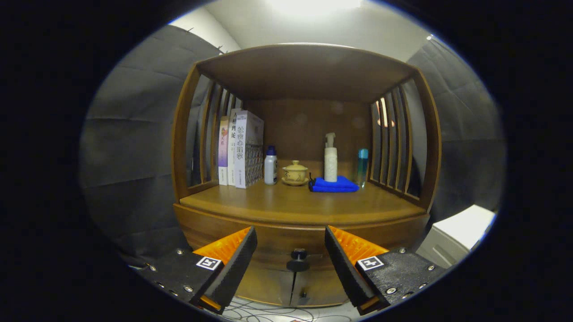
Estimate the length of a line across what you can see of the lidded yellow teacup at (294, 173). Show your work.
Real span: about 7.6 cm
Edge pixels: (283, 173), (308, 173)
Span in the image = 308 - 283 = 25 px
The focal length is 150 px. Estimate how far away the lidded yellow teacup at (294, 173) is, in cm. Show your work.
Depth = focal length * real span / span in the image = 150 * 7.6 / 25 = 45.6 cm
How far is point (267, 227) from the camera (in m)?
0.213
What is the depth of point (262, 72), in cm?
31.0
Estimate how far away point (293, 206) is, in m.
0.292
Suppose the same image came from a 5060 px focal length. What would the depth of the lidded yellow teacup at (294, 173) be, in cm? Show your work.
Depth = focal length * real span / span in the image = 5060 * 7.6 / 25 = 1538.2 cm
